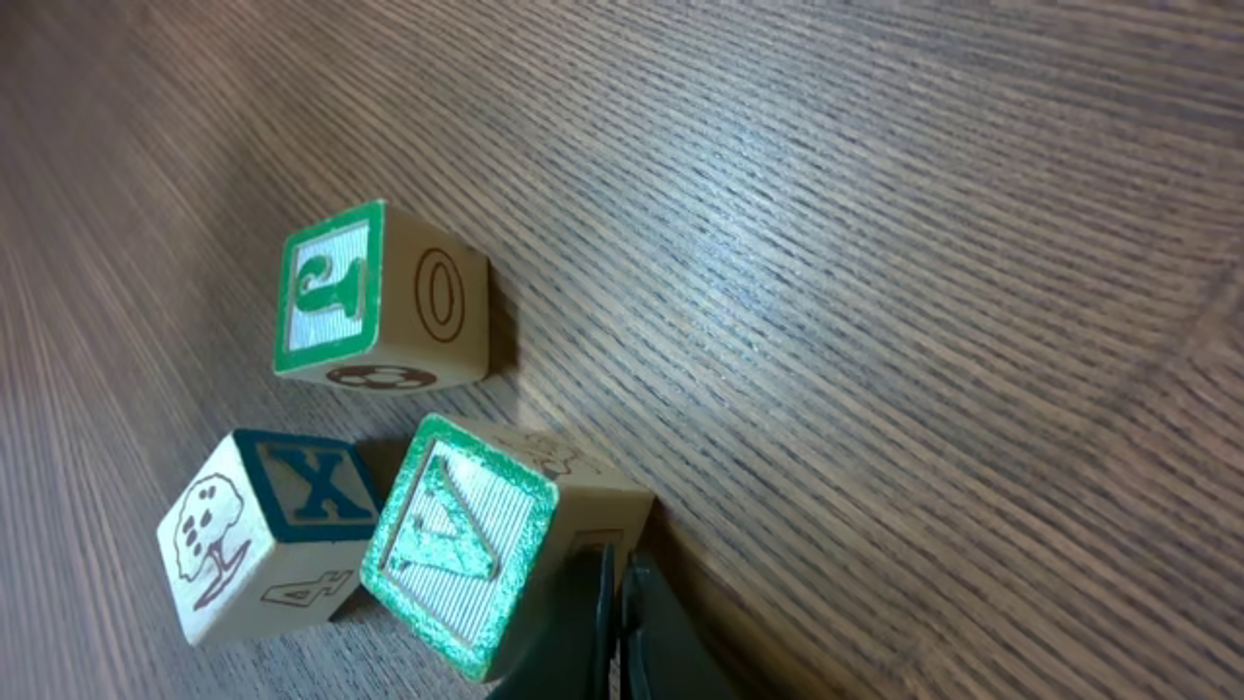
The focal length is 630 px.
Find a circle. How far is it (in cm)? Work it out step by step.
Position in the image: (438, 279)
Edge pixels: (435, 249), (442, 340)
Span in the image = √((442 − 435)² + (340 − 249)²) = 91 px
True span ≈ 1.8 cm
Depth = focal length × true span ÷ span in the image = 630 × 1.8 ÷ 91 = 12.5 cm
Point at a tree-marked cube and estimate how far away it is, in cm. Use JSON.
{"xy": [381, 310], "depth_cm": 11.1}
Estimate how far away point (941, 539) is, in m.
0.088
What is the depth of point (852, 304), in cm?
10.0
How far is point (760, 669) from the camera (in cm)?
9.6
